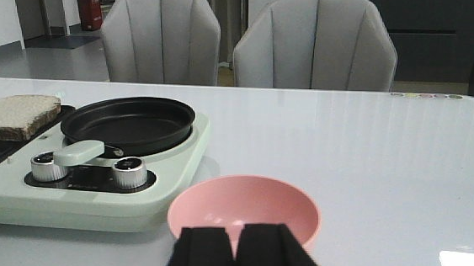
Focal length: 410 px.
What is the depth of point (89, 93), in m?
0.89
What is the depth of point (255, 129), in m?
0.69
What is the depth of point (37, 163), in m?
0.41
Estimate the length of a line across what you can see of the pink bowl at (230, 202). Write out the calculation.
Actual span ≈ 13.1 cm
Edge pixels: (167, 214), (319, 214)
Apparent span = 319 - 167 = 152 px
